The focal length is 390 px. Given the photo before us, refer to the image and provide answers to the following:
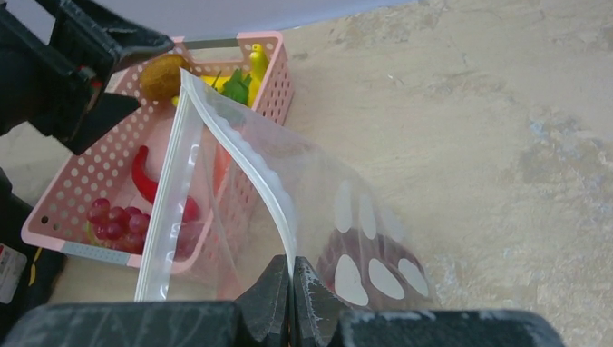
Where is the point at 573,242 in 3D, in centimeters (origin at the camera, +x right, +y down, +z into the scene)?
(22.5, 5.8, 33.5)

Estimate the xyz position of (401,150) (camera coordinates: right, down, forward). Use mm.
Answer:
(102, -25, 428)

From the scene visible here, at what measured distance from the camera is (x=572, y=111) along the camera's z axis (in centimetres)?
40.2

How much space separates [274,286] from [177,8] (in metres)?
0.60

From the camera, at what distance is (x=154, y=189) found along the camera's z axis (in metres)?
0.46

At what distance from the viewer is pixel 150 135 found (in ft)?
1.75

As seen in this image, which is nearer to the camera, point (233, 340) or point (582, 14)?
point (233, 340)

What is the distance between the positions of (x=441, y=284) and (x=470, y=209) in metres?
0.08

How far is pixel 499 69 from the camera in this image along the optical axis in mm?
454

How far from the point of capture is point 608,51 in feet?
1.42

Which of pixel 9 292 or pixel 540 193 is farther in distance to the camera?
pixel 9 292

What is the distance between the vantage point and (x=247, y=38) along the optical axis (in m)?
0.47

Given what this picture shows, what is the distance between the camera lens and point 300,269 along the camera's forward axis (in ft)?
0.40

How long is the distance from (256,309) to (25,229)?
398mm

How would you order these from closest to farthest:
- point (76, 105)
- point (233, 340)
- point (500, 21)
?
point (233, 340), point (76, 105), point (500, 21)

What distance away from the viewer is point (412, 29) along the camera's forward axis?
526mm

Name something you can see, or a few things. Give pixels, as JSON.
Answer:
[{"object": "bag", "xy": [323, 208]}, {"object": "zipper", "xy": [250, 172]}]
